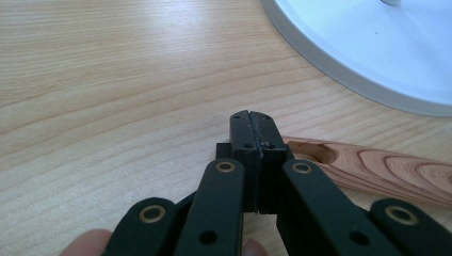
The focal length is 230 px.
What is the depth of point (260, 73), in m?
0.136
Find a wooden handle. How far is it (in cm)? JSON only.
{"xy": [409, 178], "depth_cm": 10.0}
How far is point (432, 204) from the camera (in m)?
0.102
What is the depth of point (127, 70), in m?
0.121
